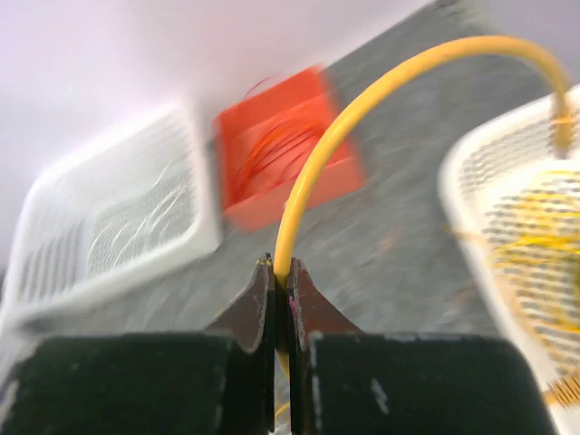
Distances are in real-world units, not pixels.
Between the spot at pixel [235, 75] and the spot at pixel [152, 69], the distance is 13 cm.
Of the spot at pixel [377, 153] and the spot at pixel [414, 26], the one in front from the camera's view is the spot at pixel [377, 153].
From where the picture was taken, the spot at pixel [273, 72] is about 61 cm away.
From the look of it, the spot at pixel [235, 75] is 59 cm from the camera.
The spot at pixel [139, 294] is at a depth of 55 cm.
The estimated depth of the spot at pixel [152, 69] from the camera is 53 cm.
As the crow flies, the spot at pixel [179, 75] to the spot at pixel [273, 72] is 16 cm.
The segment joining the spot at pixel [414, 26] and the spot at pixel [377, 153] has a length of 25 cm.
